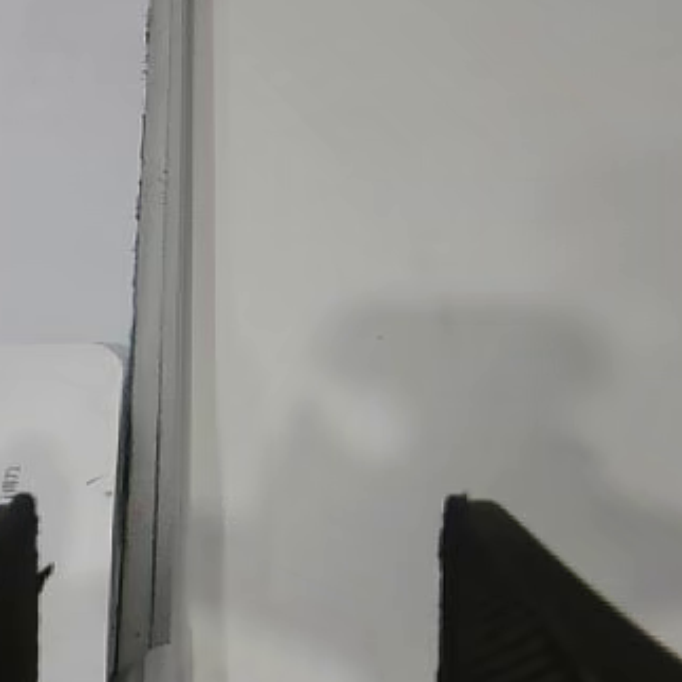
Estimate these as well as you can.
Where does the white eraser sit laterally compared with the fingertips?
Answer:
2.5 inches to the left
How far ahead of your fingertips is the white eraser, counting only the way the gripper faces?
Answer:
7.5 inches
